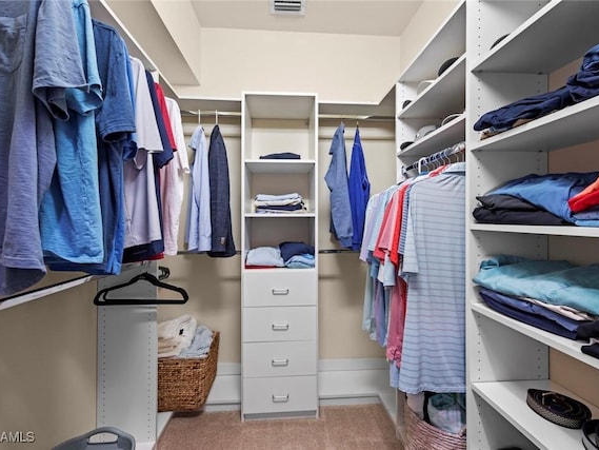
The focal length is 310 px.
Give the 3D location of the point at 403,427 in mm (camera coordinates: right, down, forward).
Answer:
(579, 1121, 1732)

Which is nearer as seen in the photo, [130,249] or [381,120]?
[130,249]

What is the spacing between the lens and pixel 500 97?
1.13 meters

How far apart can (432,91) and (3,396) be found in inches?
79.3

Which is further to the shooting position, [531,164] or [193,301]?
[193,301]

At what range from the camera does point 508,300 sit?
3.10ft

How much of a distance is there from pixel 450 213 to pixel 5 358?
1623 mm

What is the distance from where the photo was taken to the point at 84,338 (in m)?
1.47

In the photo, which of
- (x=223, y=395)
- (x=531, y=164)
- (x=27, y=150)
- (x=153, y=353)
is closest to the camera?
(x=27, y=150)

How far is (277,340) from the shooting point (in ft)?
6.36

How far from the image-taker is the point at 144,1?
4.83 ft

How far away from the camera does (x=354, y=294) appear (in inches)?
94.6

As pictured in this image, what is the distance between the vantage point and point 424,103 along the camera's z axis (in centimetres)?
163

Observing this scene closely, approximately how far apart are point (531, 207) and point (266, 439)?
5.79 ft

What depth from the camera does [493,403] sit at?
3.30 ft

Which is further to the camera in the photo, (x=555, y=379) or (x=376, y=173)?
(x=376, y=173)

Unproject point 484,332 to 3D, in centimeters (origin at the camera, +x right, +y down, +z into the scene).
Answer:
(67, 39, 113)

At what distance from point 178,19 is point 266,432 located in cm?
247

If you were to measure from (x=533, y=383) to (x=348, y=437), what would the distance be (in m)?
1.08

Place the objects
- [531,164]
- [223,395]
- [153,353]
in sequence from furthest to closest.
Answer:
[223,395] > [153,353] > [531,164]

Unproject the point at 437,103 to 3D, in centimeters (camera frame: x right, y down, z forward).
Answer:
(72, -63, 162)

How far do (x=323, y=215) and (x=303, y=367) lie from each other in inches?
42.2

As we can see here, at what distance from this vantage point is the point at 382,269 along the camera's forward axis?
1.42m
